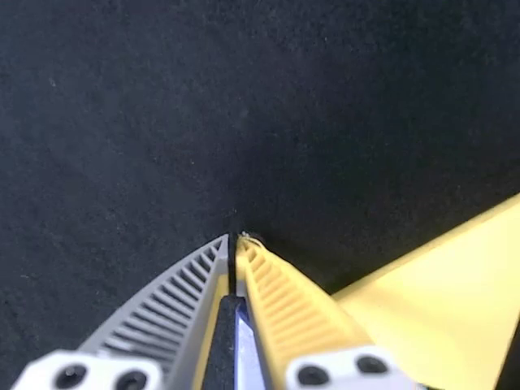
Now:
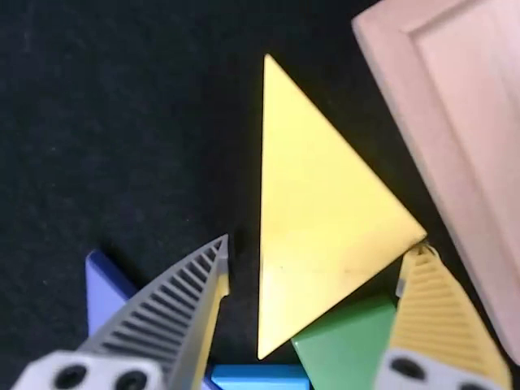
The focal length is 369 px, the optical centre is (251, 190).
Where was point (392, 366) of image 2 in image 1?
on the gripper
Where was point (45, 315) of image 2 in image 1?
hidden
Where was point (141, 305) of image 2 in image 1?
on the gripper
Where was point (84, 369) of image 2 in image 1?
on the gripper
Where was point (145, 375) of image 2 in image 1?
on the gripper
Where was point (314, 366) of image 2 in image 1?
out of view
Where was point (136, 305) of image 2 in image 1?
on the gripper
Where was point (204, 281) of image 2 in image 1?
on the gripper
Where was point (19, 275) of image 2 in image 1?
hidden
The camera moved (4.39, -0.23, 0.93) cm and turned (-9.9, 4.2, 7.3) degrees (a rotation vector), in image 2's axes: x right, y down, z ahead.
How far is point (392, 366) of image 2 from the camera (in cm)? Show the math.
Match in image 1: it moves with the camera, so can't triangulate
Depth: about 7.2 cm
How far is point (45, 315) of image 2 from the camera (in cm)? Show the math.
Match in image 1: hidden, so can't triangulate
Depth: about 13.5 cm
